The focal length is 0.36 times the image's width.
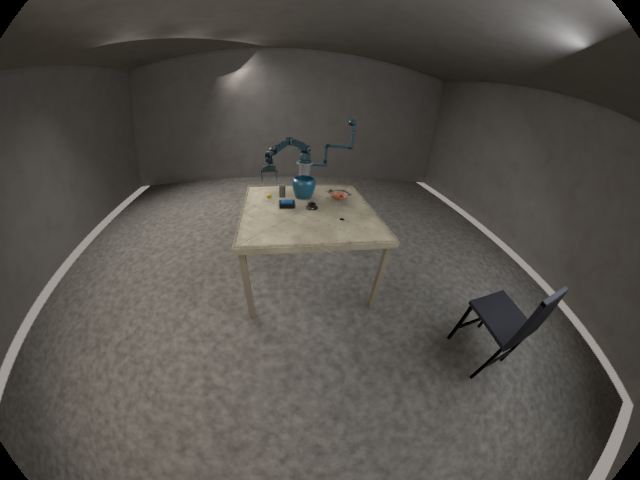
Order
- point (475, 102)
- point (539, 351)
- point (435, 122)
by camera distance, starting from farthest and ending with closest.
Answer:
point (435, 122) > point (475, 102) > point (539, 351)

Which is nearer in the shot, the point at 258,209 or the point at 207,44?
the point at 258,209

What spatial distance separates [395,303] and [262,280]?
4.164 feet

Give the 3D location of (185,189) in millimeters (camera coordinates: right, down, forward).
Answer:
(-2718, -1021, 3979)

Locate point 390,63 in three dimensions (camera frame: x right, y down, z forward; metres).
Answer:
(1.525, -3.817, 3.730)

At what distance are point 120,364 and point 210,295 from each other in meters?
1.05

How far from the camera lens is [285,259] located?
2.41 metres

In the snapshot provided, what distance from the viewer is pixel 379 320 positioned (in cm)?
179.9

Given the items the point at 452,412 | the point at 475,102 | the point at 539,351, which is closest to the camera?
the point at 452,412

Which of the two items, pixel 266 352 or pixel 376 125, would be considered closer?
pixel 266 352

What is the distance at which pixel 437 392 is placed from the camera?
47.93 inches

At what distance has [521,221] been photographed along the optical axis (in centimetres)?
276.2

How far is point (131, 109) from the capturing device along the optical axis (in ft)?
10.31

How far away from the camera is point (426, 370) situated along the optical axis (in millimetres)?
1382

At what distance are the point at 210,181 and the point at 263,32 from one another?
3.15m

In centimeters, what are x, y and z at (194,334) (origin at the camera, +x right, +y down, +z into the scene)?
(-98.5, 74.1, 149.6)

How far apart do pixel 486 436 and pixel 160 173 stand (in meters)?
6.45

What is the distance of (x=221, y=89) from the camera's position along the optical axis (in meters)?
3.52

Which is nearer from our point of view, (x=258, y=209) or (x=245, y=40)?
(x=258, y=209)

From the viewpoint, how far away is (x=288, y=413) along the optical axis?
1.11 m

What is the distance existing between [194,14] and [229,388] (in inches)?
143.32

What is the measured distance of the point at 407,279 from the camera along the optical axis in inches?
89.16

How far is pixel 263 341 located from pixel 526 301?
303.7 centimetres
